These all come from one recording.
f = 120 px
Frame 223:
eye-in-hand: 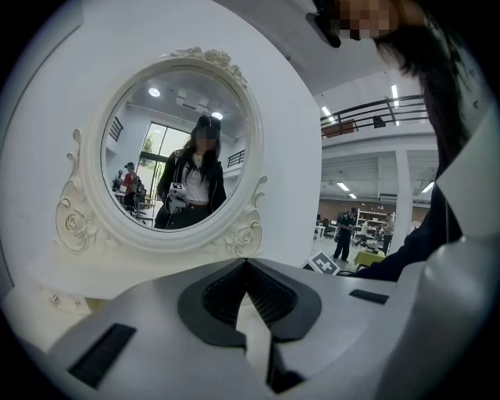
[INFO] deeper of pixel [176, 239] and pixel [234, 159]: Pixel [234, 159]
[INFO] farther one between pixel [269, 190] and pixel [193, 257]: Pixel [269, 190]
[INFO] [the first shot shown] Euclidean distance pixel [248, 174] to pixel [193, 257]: 315mm
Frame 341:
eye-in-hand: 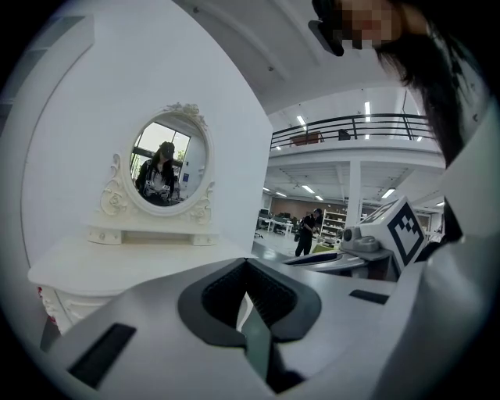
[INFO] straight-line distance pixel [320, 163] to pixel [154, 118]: 3141mm
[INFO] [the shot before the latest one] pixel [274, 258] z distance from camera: 515mm
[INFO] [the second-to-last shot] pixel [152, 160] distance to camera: 262mm
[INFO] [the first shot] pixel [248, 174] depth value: 397mm
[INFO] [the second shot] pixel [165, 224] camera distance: 594mm
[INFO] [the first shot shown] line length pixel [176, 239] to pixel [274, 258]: 431mm
